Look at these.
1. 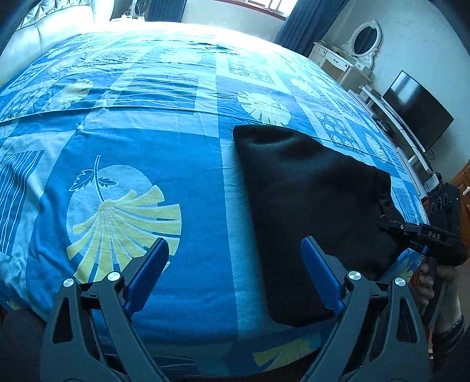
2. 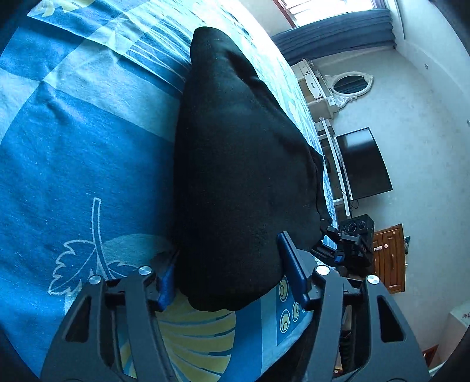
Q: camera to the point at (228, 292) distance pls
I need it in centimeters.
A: Roughly 7.9 centimetres.
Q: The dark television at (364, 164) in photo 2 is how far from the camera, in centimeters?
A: Close to 163.0 centimetres.
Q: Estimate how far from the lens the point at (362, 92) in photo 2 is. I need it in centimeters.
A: Around 194.0 centimetres.
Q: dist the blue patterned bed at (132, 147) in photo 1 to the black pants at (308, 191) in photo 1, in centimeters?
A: My estimate is 21.5 centimetres.
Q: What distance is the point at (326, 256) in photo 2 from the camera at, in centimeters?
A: Roughly 30.0 centimetres.
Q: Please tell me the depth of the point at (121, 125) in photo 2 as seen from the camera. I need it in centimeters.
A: Maybe 9.1 centimetres.
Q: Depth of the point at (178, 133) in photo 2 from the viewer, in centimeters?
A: I'd estimate 10.8 centimetres.
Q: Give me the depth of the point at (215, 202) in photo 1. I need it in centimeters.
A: Approximately 19.0 centimetres.
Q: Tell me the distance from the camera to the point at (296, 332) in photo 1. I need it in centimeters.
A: Estimated at 13.6 centimetres.
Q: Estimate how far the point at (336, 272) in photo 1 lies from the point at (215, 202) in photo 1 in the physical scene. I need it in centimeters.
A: Just about 14.0 centimetres.
